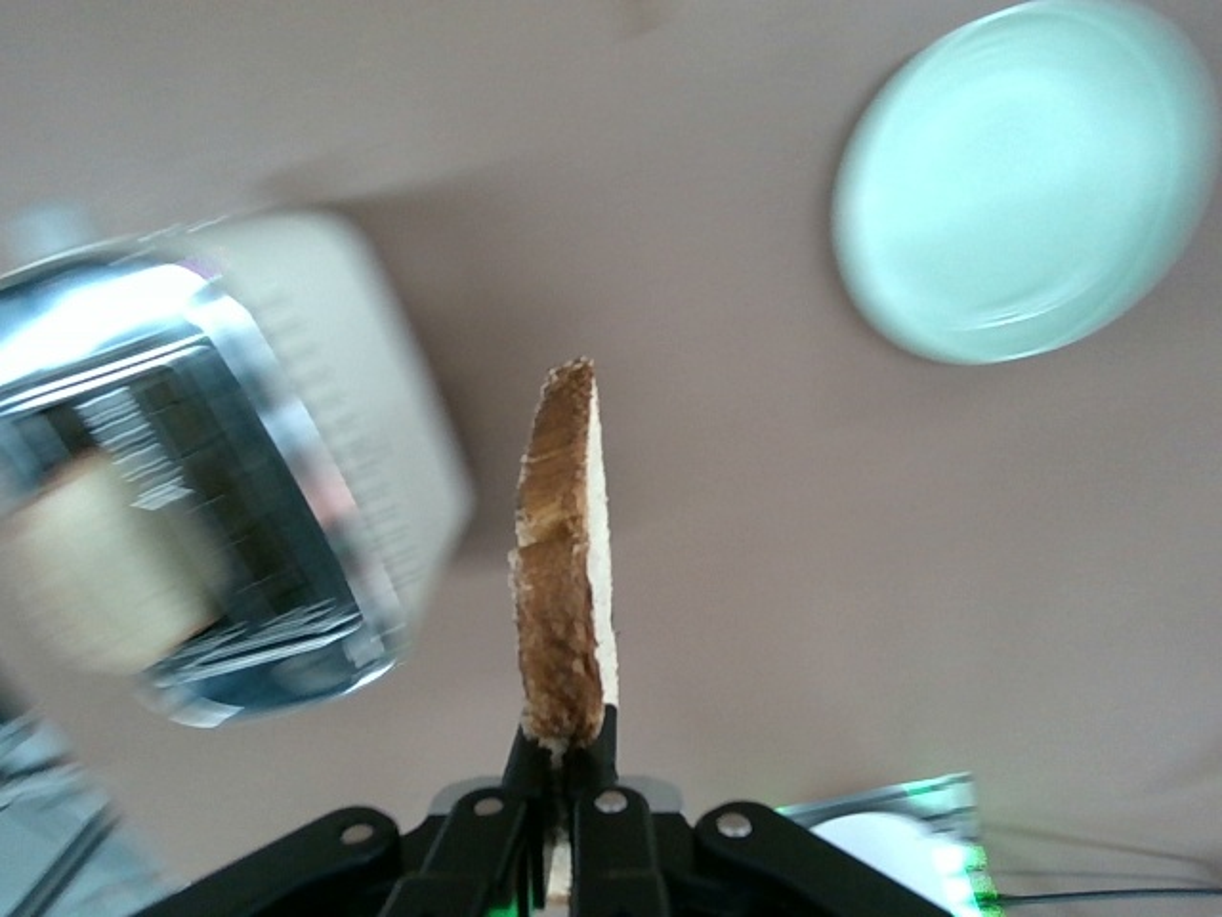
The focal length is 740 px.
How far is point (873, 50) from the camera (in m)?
0.422
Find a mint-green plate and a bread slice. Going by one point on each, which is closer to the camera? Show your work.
Mint-green plate: at (1024, 182), depth ≈ 44.2 cm
Bread slice: at (562, 558), depth ≈ 12.8 cm
Comparison: 12.8 < 44.2
Closer to the camera: bread slice
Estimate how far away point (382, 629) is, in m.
0.386
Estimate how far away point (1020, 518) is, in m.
0.542
